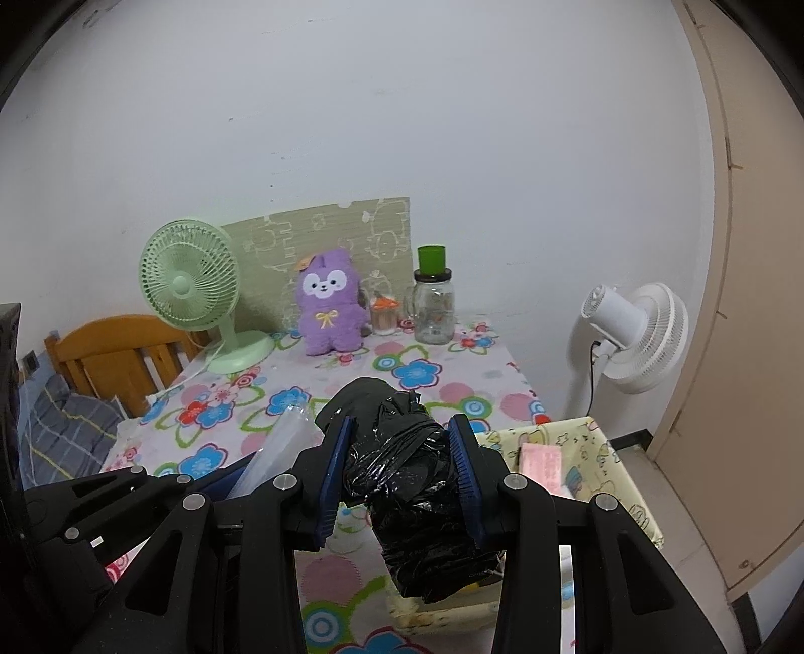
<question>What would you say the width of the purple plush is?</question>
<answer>122 mm</answer>
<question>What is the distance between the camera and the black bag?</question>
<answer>99 mm</answer>
